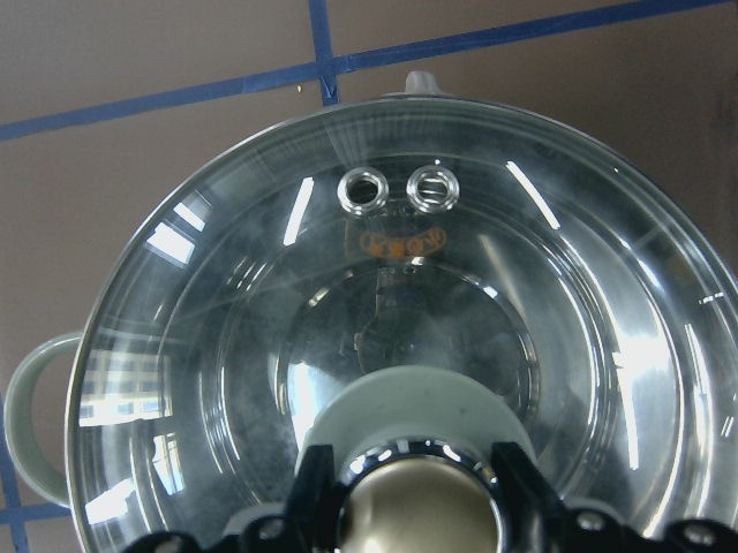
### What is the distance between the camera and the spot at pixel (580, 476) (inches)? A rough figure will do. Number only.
10

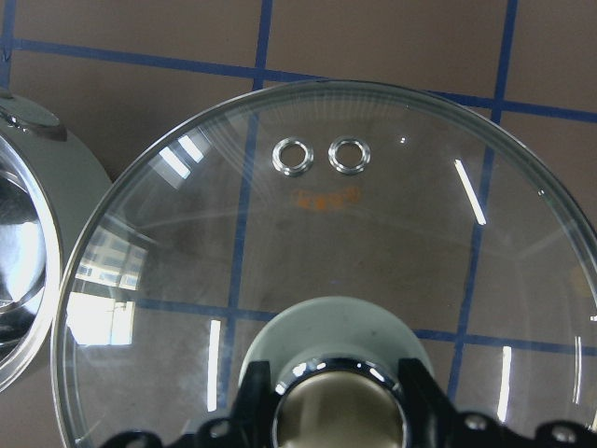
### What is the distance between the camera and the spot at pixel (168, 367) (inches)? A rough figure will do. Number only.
9

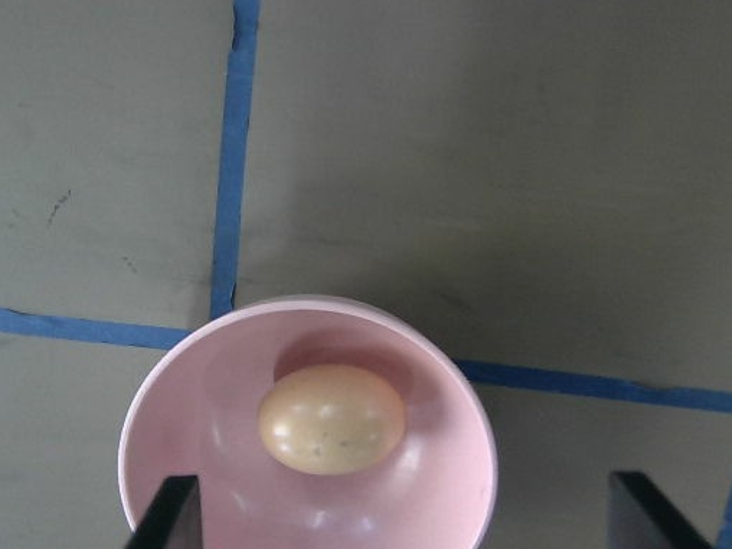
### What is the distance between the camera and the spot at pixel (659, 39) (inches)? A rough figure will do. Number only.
10

